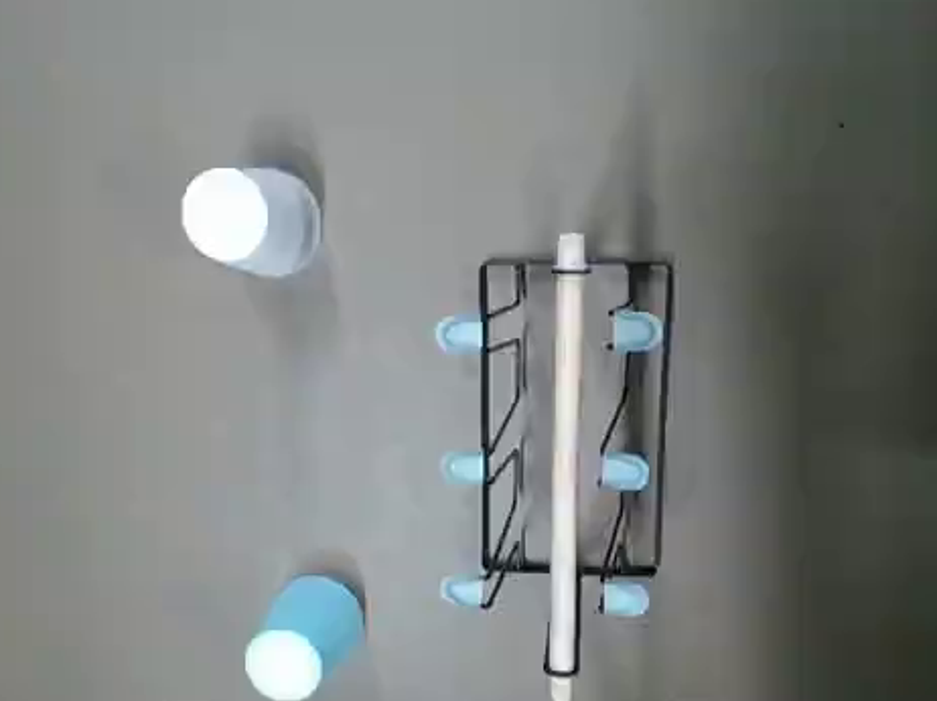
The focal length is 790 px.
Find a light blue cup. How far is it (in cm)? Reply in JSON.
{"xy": [313, 625], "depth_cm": 56.2}
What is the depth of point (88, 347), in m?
0.603
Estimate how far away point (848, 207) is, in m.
0.525
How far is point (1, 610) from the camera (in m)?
0.660
